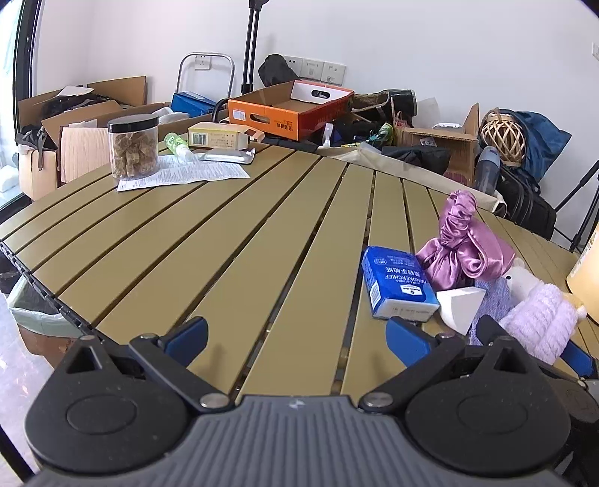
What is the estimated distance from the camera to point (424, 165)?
1.888ft

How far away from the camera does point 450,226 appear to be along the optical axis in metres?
0.22

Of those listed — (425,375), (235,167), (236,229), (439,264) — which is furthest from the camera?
(235,167)

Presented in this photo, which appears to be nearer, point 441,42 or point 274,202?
point 274,202

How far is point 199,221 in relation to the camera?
0.30 m

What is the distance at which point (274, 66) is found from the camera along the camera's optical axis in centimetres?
90.9

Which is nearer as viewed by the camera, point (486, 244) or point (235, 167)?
point (486, 244)

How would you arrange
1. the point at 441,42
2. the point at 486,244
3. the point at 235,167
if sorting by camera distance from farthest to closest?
the point at 441,42 → the point at 235,167 → the point at 486,244

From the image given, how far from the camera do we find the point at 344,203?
1.315 feet

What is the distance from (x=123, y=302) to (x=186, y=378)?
0.16 m

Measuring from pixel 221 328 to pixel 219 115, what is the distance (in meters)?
0.70

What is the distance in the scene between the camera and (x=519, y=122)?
0.70 m

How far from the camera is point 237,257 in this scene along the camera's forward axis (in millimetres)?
262

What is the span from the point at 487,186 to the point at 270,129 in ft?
1.93

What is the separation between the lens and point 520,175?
2.431 ft

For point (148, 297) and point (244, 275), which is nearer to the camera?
point (148, 297)

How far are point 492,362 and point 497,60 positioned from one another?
1.25m

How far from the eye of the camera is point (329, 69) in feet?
3.09

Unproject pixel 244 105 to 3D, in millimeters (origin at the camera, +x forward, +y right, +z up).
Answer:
(641, -138, 370)

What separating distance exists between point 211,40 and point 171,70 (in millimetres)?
258

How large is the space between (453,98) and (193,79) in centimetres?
113.5

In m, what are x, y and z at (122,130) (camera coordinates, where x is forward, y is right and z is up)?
(0.333, -0.264, 0.180)

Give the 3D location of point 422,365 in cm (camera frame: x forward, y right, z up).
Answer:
(7.5, 3.8, -3.5)
